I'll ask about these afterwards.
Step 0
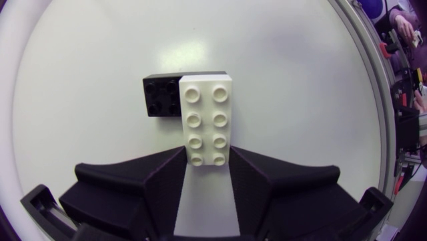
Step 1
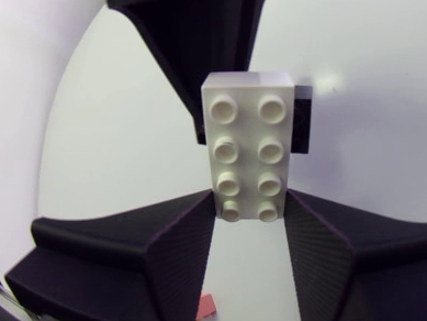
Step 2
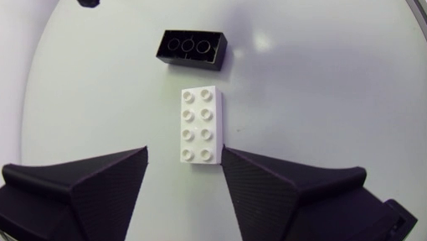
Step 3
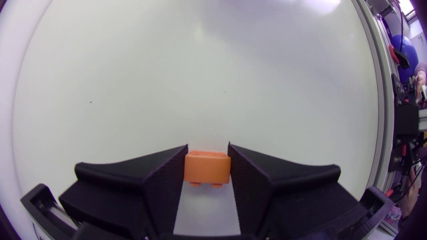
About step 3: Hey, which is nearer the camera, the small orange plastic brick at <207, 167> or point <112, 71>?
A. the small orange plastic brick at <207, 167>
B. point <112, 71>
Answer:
A. the small orange plastic brick at <207, 167>
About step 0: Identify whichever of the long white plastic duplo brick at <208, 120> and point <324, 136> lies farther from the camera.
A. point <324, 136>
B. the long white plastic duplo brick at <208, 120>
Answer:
A. point <324, 136>
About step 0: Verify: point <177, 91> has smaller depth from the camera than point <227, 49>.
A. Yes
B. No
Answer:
A. Yes
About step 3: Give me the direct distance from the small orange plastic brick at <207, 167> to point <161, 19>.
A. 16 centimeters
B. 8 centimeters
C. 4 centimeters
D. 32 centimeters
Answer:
A. 16 centimeters
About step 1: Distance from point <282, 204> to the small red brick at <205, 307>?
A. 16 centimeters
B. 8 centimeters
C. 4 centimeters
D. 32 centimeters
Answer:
A. 16 centimeters
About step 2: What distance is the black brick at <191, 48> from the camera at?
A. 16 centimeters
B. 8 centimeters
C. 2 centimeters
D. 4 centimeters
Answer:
A. 16 centimeters
